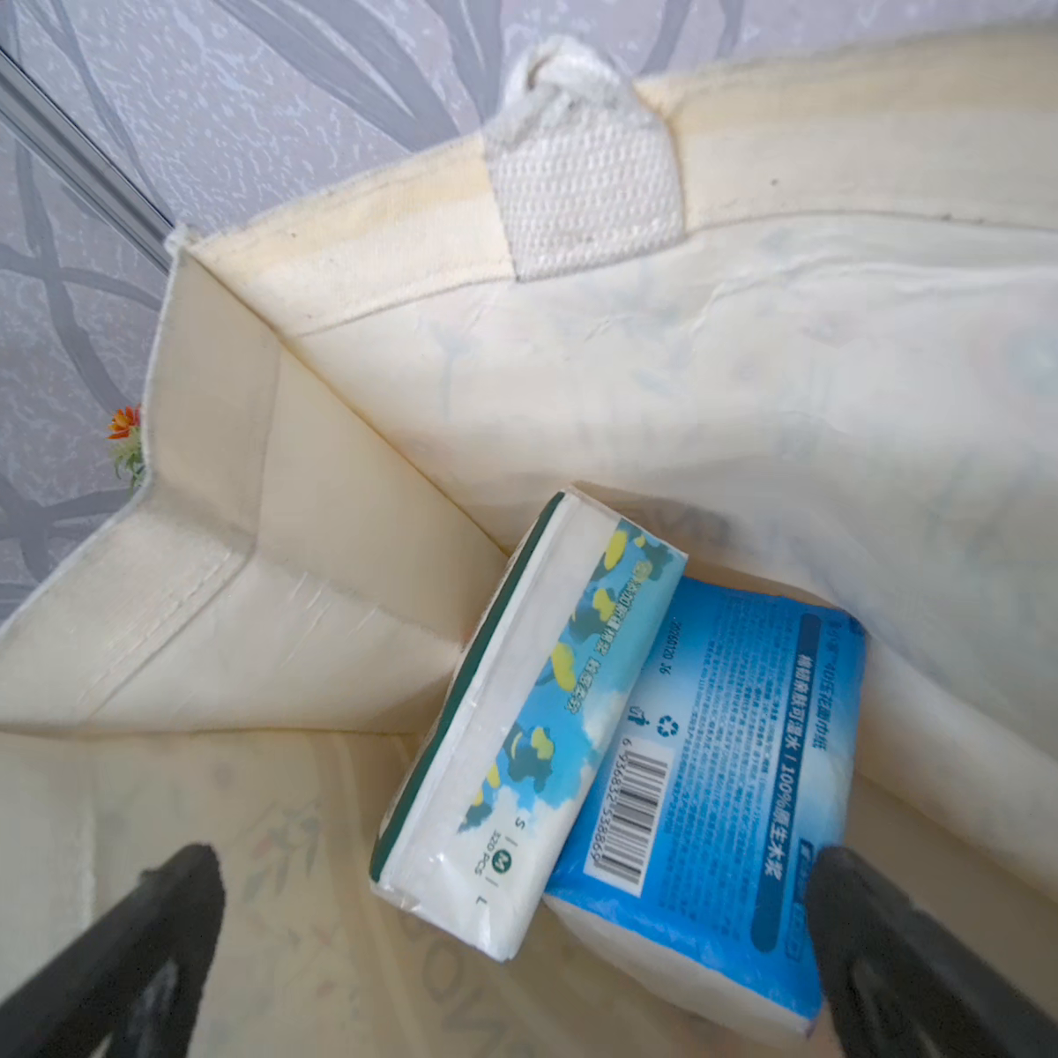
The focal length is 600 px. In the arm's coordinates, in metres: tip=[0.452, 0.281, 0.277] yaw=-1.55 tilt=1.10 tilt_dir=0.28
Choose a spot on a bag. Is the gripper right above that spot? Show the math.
Bag: pixel (930, 317)
Spot straight below the gripper: (679, 909)
Offset right in the picture: about 0.086 m
Offset up in the picture: about 0.085 m
Picture right, in the arm's axes = (cos(yaw), sin(yaw)) = (cos(-1.55), sin(-1.55)) = (0.021, -1.000)
Picture up, in the arm's axes = (-sin(yaw), cos(yaw)) = (1.000, 0.021)
Move = offset right * picture right + offset up * picture up = 0.086 * (0.021, -1.000) + 0.085 * (1.000, 0.021) = (0.087, -0.084) m
New position = tip + move = (0.452, 0.281) + (0.087, -0.084) = (0.539, 0.197) m
Length of the move = sqrt(0.087^2 + (-0.084)^2) = 0.121 m
Lined up (within 0.02 m)? 0.121 >= 0.02, so no
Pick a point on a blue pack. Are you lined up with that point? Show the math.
Blue pack: pixel (713, 809)
Spot straight below the gripper: (679, 909)
Offset right in the picture: about 0.015 m
Offset up in the picture: about 0.027 m
Picture right, in the arm's axes = (cos(yaw), sin(yaw)) = (cos(-1.55), sin(-1.55)) = (0.021, -1.000)
Picture up, in the arm's axes = (-sin(yaw), cos(yaw)) = (1.000, 0.021)
Move = offset right * picture right + offset up * picture up = 0.015 * (0.021, -1.000) + 0.027 * (1.000, 0.021) = (0.027, -0.014) m
New position = tip + move = (0.452, 0.281) + (0.027, -0.014) = (0.479, 0.267) m
Length of the move = sqrt(0.027^2 + (-0.014)^2) = 0.030 m
Lined up (within 0.02 m)? 0.030 >= 0.02, so no
